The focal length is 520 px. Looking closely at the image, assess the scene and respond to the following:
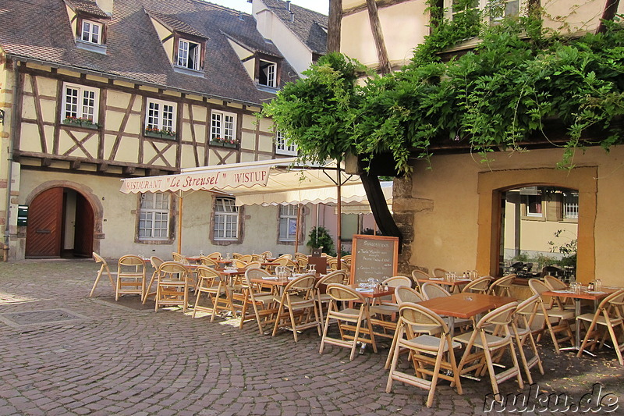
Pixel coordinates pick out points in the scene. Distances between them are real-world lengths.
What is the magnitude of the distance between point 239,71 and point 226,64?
0.53m

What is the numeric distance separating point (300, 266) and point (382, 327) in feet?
9.85

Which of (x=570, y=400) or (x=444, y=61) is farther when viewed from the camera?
(x=444, y=61)

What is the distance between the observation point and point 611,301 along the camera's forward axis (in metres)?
5.19

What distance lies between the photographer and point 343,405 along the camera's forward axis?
3.86 metres

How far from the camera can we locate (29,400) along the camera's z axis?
3777 millimetres

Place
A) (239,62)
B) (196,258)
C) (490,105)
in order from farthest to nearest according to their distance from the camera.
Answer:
(239,62)
(196,258)
(490,105)

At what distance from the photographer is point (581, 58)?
14.6 ft

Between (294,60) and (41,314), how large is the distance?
52.1ft

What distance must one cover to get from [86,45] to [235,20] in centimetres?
791

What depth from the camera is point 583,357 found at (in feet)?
17.8

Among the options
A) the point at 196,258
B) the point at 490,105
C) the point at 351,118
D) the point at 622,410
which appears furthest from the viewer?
the point at 196,258

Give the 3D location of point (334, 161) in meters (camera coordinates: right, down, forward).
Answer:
(0.32, -0.66, 7.44)

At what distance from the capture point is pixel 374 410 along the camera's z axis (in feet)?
12.4

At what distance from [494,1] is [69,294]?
25.6 ft

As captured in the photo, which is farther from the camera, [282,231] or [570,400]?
[282,231]

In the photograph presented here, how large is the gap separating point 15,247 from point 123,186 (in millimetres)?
5131

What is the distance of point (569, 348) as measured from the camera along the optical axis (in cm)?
565

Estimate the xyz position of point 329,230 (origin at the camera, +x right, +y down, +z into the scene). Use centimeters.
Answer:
(70, 91, 2102)

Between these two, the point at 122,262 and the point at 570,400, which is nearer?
the point at 570,400

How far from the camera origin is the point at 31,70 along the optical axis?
1350 centimetres

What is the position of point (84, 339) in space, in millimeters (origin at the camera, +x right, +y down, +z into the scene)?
(-2463, 1420, 5676)

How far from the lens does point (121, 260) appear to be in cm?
818
